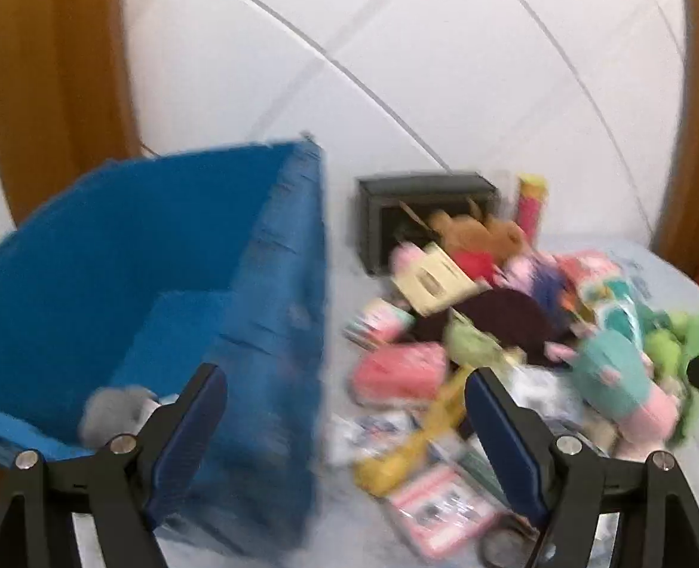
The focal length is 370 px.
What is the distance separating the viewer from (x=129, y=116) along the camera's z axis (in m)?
0.618

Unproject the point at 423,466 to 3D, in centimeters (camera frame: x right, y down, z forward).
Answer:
(9.0, 22.2, 40.2)

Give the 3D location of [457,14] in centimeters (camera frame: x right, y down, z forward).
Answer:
(23.1, -55.9, 59.1)

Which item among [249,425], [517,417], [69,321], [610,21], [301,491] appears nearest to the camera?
[517,417]

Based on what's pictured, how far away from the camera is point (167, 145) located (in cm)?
72.7

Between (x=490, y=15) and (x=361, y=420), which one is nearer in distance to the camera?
(x=361, y=420)

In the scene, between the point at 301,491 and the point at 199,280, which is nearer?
the point at 301,491

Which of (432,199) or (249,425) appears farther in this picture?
(432,199)

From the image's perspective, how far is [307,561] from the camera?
316 mm

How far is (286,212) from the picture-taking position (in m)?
0.321

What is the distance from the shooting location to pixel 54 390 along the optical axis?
14.70 inches

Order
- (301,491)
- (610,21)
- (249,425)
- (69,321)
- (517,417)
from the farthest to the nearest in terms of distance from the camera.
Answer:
(610,21) → (69,321) → (301,491) → (249,425) → (517,417)

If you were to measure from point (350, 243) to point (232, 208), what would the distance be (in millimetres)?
339

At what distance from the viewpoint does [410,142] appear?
75.7 cm

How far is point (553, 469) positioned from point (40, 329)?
0.556m

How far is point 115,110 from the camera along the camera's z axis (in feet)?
1.874

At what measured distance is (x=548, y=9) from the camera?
0.562 m

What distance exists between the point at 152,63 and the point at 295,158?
1.688 ft

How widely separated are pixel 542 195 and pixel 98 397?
870 millimetres

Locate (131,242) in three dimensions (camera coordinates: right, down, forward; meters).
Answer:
(-0.418, -0.077, 0.611)

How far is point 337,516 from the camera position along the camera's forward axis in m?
0.363

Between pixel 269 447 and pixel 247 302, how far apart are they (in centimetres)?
8.9

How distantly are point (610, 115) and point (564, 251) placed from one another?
0.390 metres
